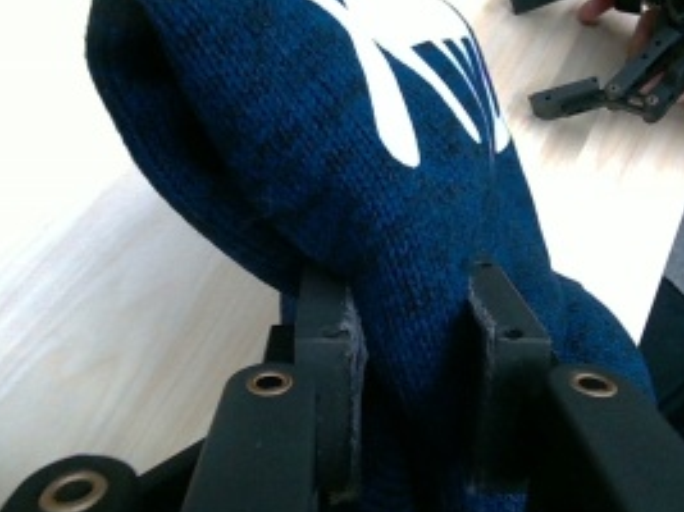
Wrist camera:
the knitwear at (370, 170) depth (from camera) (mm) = 86
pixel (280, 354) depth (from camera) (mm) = 86
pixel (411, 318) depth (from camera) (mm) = 87
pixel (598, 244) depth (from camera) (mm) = 341
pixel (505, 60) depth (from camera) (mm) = 370
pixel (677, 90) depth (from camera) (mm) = 309
